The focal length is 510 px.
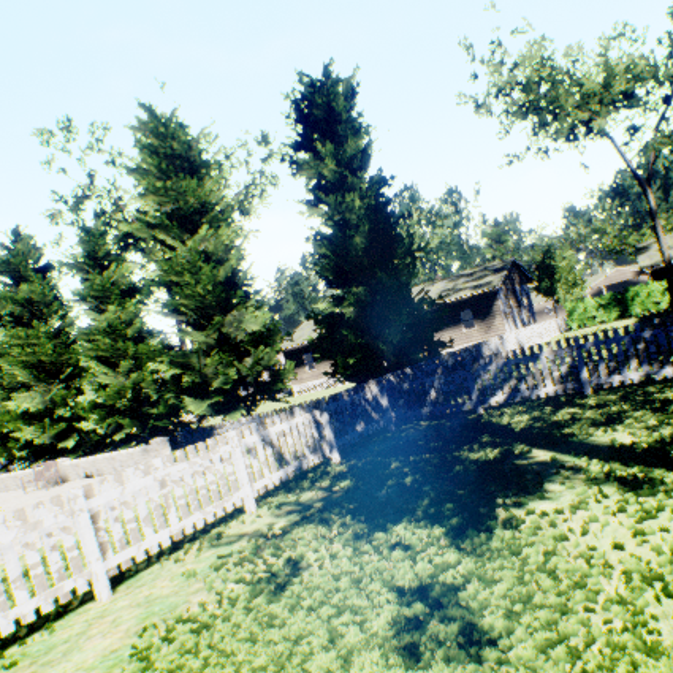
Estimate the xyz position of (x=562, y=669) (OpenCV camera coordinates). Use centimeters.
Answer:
(137, 202, 281)

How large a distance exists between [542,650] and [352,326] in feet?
50.7

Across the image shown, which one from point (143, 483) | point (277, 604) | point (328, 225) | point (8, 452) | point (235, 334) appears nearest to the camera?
point (277, 604)

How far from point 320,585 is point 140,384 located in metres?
20.8

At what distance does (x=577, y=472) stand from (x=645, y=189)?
2920cm

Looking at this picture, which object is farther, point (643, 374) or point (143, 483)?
point (643, 374)

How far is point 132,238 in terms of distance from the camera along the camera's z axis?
1610 inches

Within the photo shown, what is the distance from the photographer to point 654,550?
3783 millimetres

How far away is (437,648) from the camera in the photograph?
11.0 ft

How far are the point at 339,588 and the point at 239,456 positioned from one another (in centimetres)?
432

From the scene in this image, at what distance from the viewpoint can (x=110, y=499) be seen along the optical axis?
6866 millimetres

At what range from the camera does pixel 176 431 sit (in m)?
24.2

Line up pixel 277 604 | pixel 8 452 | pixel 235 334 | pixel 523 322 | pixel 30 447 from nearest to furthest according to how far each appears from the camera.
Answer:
pixel 277 604 < pixel 235 334 < pixel 30 447 < pixel 8 452 < pixel 523 322

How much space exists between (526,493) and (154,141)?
19.3 m

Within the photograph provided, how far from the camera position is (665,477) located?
5.13 m

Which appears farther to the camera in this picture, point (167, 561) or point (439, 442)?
point (439, 442)

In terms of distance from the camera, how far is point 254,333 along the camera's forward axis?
22934 mm

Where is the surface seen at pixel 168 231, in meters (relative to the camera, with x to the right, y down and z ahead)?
(-6.43, -3.98, 20.98)

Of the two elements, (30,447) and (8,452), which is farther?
(8,452)

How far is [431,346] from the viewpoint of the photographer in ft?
55.5

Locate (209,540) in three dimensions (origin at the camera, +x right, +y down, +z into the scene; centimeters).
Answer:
(-187, 309, 764)

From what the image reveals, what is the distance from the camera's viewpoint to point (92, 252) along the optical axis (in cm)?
2390

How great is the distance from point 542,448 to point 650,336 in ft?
13.8
